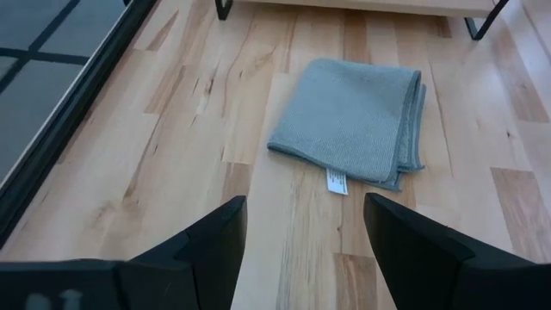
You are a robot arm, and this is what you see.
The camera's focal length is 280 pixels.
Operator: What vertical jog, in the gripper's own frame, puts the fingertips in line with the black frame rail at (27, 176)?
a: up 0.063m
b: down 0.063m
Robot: b
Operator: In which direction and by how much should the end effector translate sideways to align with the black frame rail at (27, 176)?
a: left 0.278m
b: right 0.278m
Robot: a
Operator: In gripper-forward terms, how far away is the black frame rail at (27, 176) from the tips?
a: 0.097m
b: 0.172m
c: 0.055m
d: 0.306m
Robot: b
